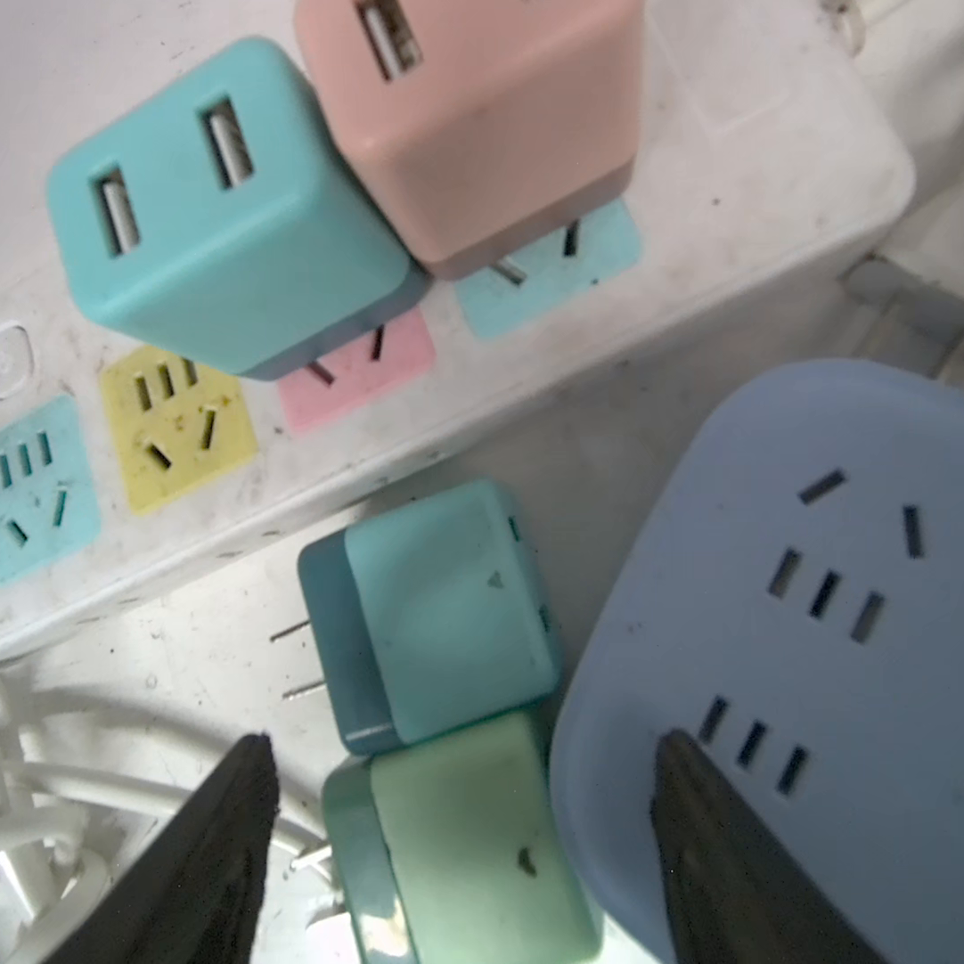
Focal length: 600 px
Operator: To crop away whatever lies beyond the power strip, on the side opposite the yellow socket, which edge of the image would you trim, right or left?
Robot: right
Operator: Would the turquoise adapter at 214,208 have to move leftward in the picture to reach its centre?
Robot: no
Operator: Which would a tape measure from the camera show a smaller reading for, the yellow socket or the light-blue socket block at 953,636?
Robot: the light-blue socket block
Operator: Sweeping a sheet leftward across the whole view, which ends up covered last: the light-blue socket block at 953,636 or the power strip?
Robot: the power strip
Operator: If this photo were printed on thin paper, held up to a light and viewed from the back, on which side would the turquoise adapter at 214,208 be: right or left?
Robot: right
Operator: Hit the yellow socket from its right side, as seen in the image: would it move toward the picture's middle?
Robot: no
